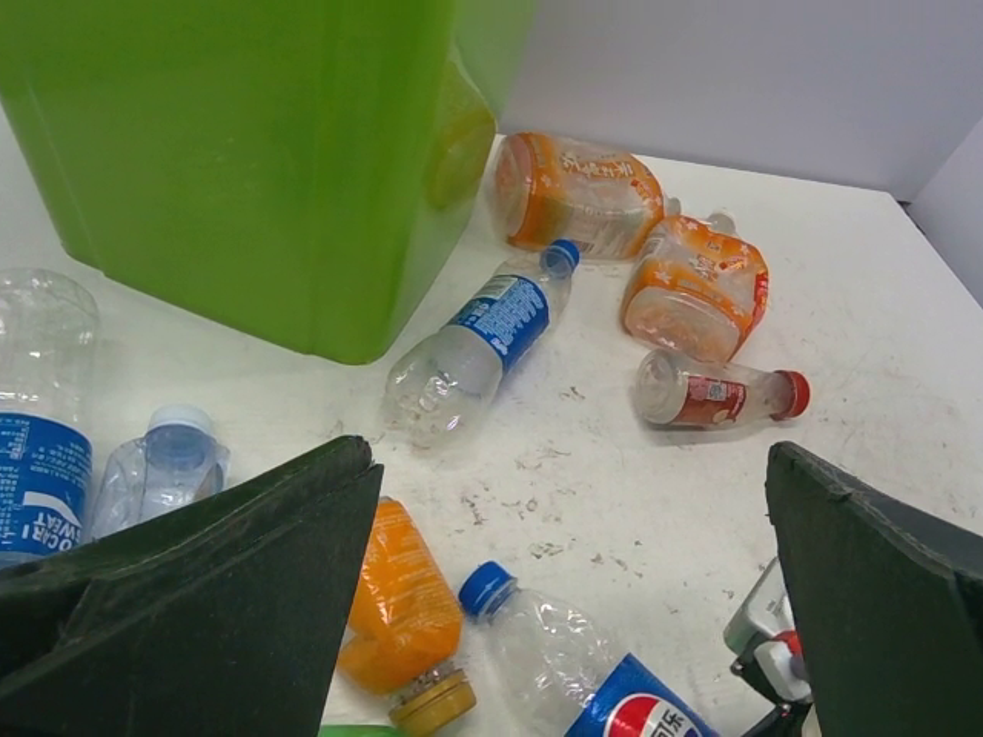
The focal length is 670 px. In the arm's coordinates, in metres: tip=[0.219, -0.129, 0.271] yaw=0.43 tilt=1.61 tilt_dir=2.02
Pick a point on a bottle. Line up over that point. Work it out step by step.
Bottle: at (17, 449)
Going straight down, the gripper lands at: (423, 717)
Error right in the image ≈ -0.208 m
Error up in the image ≈ 0.088 m
Image right, in the arm's axes = (cos(yaw), sin(yaw)) = (cos(0.43), sin(0.43)) = (0.909, 0.417)
Image up, in the arm's axes = (-sin(yaw), cos(yaw)) = (-0.417, 0.909)
Move = error right × image right + error up × image up = -0.208 × (0.909, 0.417) + 0.088 × (-0.417, 0.909) = (-0.226, -0.007) m
Target = tip + move = (0.219, -0.129) + (-0.226, -0.007) = (-0.007, -0.136) m
Length of the move = √((-0.226)² + (-0.007)²) = 0.226 m
Lined up to begin with (within 0.02 m)? 0.226 ≥ 0.02, so no
